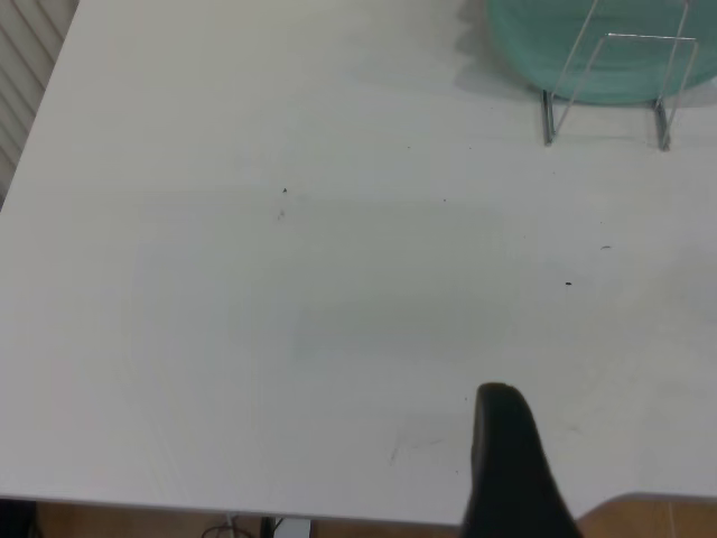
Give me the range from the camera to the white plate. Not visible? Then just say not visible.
not visible
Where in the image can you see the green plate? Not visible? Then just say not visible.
(583,49)
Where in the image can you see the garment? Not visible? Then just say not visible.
not visible
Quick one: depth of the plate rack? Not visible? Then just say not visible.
Roughly 20.9 inches
